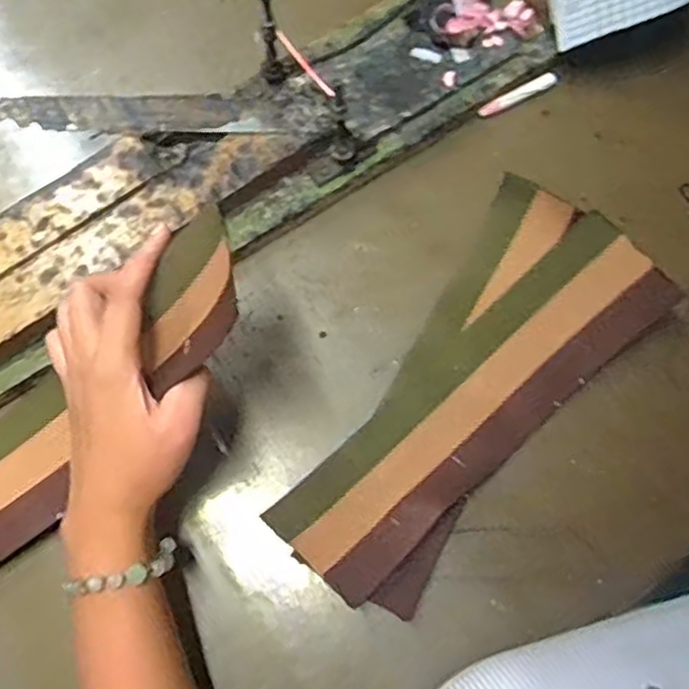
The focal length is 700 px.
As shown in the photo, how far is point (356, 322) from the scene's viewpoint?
0.47 metres

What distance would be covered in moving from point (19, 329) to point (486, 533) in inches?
12.27

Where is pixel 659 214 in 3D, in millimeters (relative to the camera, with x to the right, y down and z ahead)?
(216, -89, 484)

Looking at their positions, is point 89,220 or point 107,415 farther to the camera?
point 89,220

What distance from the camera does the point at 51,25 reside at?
0.53m

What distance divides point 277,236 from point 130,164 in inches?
4.14

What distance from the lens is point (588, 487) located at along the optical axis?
0.44 meters

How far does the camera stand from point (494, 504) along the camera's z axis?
0.44 meters

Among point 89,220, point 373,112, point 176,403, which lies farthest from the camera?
point 373,112

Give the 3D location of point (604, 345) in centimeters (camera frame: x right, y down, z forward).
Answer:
(16.3, 0.0, 44.1)

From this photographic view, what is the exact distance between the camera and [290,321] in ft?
1.53

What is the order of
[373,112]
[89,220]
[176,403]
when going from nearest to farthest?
1. [176,403]
2. [89,220]
3. [373,112]

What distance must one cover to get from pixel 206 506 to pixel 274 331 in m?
0.12

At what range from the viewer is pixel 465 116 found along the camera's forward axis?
496 millimetres

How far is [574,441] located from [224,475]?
22.1 cm

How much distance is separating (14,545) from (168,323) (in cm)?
19.6

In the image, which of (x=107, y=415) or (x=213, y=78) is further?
(x=213, y=78)

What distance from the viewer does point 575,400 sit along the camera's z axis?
17.48 inches

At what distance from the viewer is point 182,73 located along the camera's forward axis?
0.52 m

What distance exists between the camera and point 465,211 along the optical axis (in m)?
0.48

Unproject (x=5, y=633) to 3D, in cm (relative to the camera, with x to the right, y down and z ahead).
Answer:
(-20.7, 17.7, 42.6)

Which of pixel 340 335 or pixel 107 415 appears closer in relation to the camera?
pixel 107 415

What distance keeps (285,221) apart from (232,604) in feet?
0.81
